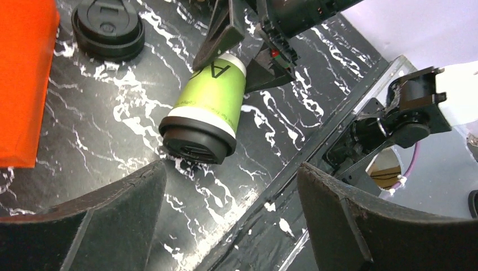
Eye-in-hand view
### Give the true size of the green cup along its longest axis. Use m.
Probably 0.11 metres.

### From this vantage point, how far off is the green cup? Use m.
0.23 metres or so.

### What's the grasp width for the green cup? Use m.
I'd put it at 0.07 metres.

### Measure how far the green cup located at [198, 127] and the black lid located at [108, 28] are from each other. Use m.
It comes to 0.20 metres.

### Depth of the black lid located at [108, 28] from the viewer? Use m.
0.31 metres from the camera.

